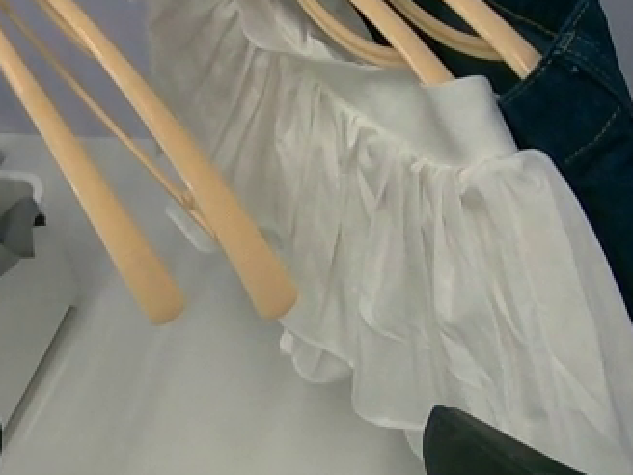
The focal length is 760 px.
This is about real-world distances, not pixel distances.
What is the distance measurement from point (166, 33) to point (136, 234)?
9.75 inches

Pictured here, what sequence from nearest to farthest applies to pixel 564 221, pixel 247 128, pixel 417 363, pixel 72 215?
pixel 564 221 < pixel 417 363 < pixel 247 128 < pixel 72 215

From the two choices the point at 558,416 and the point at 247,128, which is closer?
the point at 558,416

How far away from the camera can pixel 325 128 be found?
1.407ft

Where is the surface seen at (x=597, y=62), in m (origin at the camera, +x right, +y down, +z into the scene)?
(0.105, -0.065, 0.310)

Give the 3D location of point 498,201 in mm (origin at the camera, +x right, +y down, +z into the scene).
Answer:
(74, -14, 326)

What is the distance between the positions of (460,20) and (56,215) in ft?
2.403

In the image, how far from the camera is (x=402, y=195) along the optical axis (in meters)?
0.381

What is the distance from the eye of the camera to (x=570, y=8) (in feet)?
1.132

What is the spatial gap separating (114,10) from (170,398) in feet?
1.507

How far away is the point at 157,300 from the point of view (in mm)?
344

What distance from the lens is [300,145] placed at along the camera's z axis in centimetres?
44.9

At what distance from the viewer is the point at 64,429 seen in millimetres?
749

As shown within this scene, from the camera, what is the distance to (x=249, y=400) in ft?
2.423

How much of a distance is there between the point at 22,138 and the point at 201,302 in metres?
0.464

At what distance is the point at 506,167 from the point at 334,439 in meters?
0.435

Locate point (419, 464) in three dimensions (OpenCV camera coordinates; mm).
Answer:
(91, 201, 667)

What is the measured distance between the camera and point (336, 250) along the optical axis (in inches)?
18.41

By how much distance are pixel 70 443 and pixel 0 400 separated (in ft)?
0.273

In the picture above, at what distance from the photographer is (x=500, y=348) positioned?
346 millimetres

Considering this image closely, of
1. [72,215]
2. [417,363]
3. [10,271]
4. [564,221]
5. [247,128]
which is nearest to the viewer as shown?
[564,221]

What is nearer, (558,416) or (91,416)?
(558,416)
